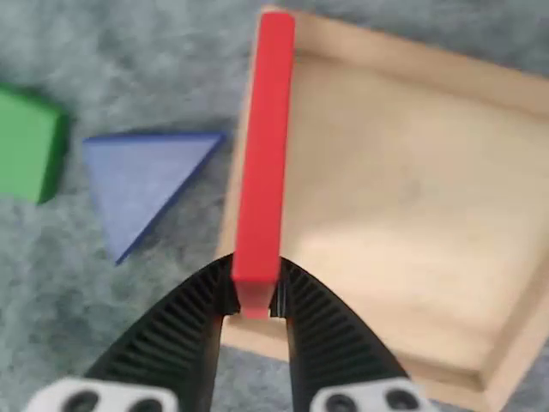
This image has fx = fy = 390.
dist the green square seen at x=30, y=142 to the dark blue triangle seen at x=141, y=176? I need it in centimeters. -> Best guess: 4.1 cm.
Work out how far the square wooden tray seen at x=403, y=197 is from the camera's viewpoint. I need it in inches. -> Maybe 5.4 in.
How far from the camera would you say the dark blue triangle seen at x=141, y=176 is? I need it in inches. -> I'd estimate 5.4 in.
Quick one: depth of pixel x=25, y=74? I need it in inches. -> It's about 5.4 in away.
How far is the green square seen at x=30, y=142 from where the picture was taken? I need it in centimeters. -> 13.8 cm, roughly.
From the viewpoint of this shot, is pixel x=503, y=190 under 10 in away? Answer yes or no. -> yes
